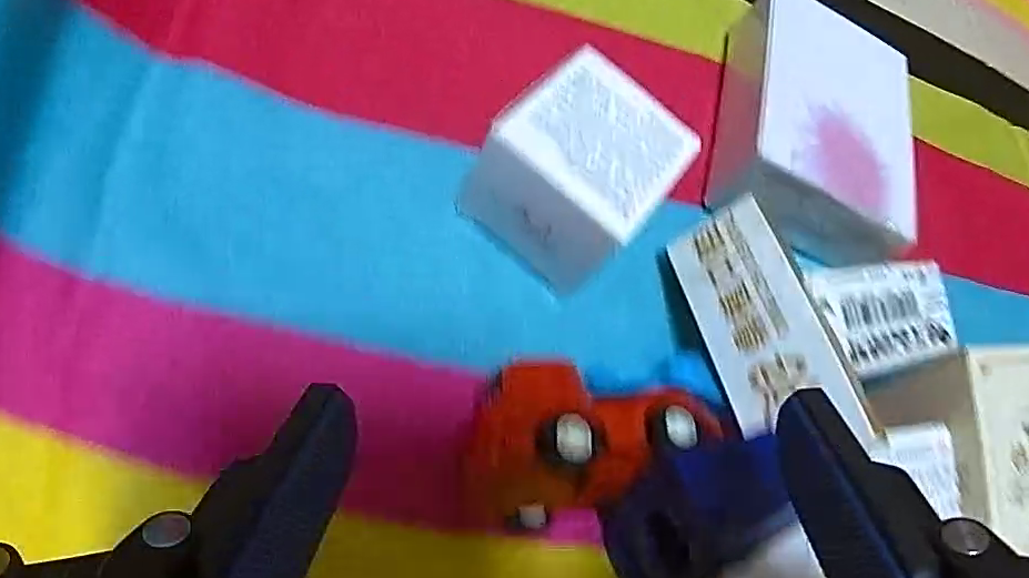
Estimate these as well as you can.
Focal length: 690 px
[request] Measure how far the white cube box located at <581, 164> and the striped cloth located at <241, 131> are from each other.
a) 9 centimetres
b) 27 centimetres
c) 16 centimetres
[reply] a)
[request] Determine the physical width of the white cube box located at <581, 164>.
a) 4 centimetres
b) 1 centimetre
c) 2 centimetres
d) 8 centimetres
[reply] a)
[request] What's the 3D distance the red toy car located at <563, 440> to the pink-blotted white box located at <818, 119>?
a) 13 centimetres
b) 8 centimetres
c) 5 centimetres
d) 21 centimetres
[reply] a)
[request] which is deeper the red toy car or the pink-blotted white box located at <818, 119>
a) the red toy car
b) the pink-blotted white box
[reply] b)
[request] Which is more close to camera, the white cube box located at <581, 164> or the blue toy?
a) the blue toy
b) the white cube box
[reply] a)
